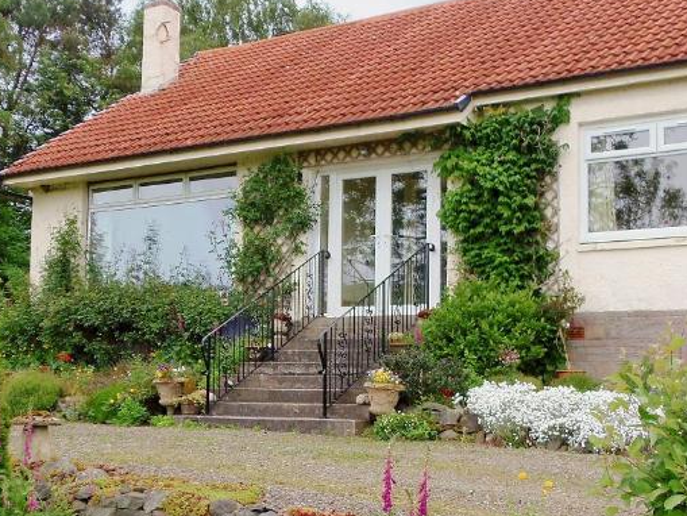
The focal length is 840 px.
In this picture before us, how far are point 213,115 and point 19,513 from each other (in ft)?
32.7

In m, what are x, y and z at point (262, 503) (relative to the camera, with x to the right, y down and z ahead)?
(-0.47, 1.43, 4.77)

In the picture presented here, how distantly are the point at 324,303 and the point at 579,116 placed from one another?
172 inches

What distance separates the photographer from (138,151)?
1365 cm

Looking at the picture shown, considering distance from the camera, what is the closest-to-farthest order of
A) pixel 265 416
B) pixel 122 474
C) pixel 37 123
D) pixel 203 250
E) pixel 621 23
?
pixel 122 474
pixel 265 416
pixel 621 23
pixel 203 250
pixel 37 123

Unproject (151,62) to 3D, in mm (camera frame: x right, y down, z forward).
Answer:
(-3883, -3922, 17085)

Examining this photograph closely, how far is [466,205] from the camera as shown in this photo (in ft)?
35.7

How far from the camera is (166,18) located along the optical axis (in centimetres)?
1700

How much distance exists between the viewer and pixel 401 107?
37.7 ft

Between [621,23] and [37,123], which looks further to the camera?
[37,123]

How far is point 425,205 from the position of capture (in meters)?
11.8

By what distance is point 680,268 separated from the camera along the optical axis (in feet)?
32.5

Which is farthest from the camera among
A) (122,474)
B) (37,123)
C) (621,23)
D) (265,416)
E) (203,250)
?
(37,123)

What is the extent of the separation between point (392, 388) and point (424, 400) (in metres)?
0.40

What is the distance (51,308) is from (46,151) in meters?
3.70

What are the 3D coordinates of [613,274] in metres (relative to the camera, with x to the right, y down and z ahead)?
(3.27, 0.22, 10.23)

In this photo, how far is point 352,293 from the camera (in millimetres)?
12207

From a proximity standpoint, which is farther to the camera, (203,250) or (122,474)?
(203,250)

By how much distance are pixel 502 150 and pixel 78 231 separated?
25.9 ft

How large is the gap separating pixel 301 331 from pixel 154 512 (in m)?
6.80

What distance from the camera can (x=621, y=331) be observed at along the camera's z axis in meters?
9.99

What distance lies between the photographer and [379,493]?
17.5ft

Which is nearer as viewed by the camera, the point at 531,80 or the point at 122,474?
the point at 122,474
